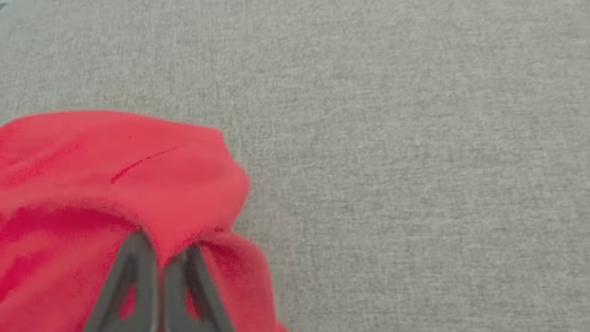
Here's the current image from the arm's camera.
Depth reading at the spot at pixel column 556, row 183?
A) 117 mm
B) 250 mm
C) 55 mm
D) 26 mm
B
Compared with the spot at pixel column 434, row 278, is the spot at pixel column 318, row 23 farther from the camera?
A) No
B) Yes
B
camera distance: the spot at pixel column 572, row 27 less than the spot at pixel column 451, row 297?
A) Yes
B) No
B
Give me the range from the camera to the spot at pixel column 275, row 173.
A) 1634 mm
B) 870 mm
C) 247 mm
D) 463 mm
C
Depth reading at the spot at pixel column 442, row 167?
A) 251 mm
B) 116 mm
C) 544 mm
A
